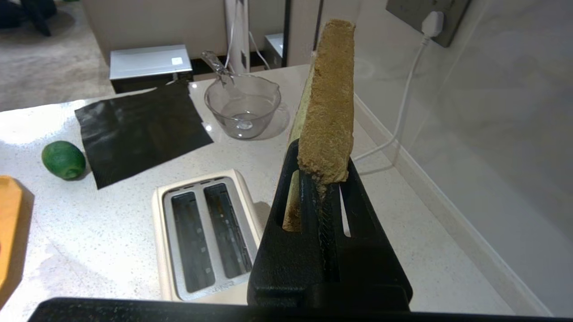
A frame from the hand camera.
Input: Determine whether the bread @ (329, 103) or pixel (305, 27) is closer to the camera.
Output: The bread @ (329, 103)
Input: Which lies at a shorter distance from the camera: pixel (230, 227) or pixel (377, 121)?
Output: Pixel (230, 227)
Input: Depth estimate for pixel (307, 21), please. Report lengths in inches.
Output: Approximately 36.8 inches
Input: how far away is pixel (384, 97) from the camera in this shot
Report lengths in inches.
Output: Approximately 25.9 inches
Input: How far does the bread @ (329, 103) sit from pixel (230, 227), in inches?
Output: Approximately 11.2 inches
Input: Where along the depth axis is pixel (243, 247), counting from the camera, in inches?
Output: Approximately 13.3 inches
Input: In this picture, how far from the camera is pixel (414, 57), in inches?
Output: Approximately 21.5 inches
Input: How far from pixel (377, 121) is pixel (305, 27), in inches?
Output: Approximately 18.4 inches
